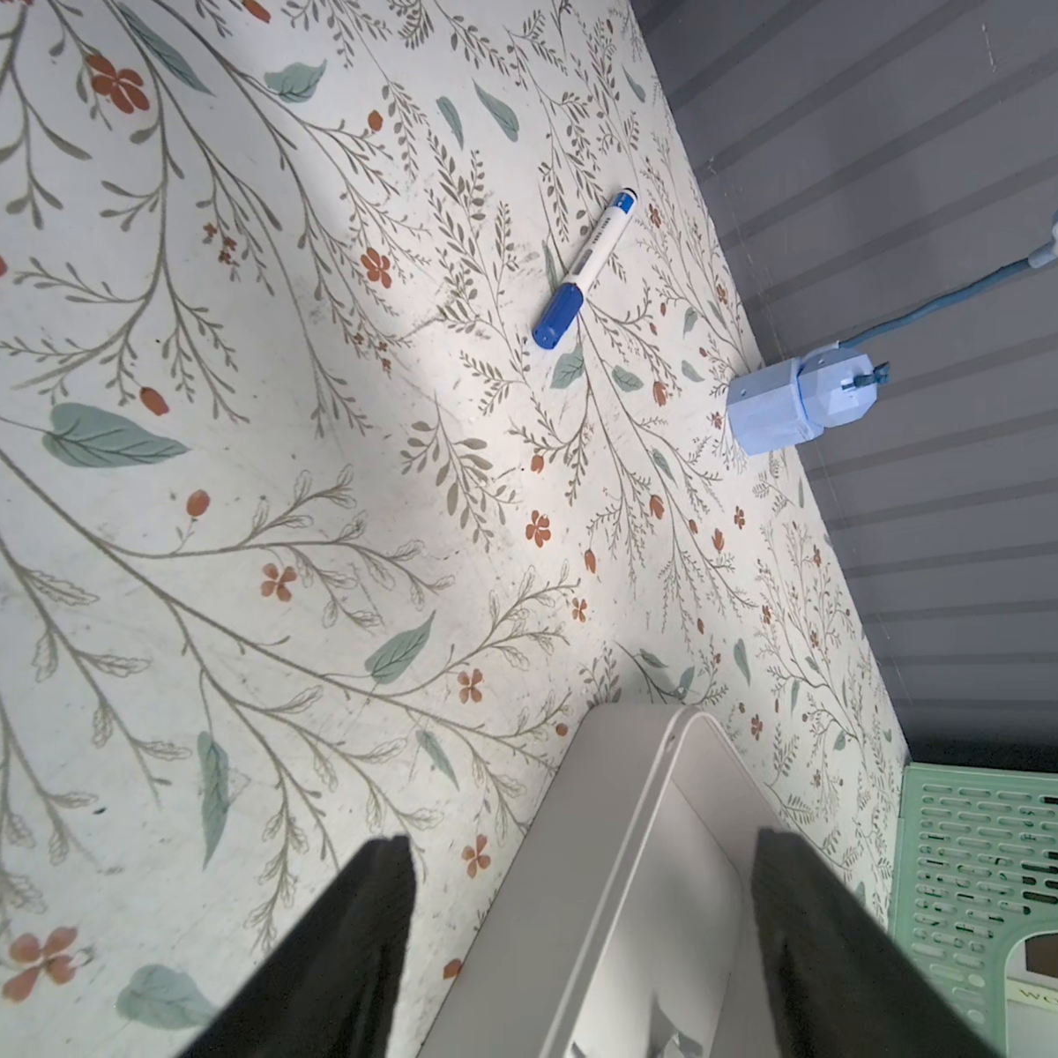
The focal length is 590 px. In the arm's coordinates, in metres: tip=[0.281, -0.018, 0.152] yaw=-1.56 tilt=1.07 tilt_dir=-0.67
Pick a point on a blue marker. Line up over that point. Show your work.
Blue marker: pixel (568, 299)
Going straight down, the gripper lands at: (240, 792)
Gap right in the picture: about 0.121 m
Gap up in the picture: about 0.218 m
Picture right, in the arm's axes = (cos(yaw), sin(yaw)) = (cos(-1.56), sin(-1.56)) = (0.011, -1.000)
Picture up, in the arm's axes = (-sin(yaw), cos(yaw)) = (1.000, 0.011)
Move = gap right * picture right + gap up * picture up = 0.121 * (0.011, -1.000) + 0.218 * (1.000, 0.011) = (0.219, -0.119) m
New position = tip + move = (0.281, -0.018) + (0.219, -0.119) = (0.500, -0.137) m
Length of the move = sqrt(0.219^2 + (-0.119)^2) = 0.249 m
Lined up to begin with (within 0.02 m)? 0.249 >= 0.02, so no
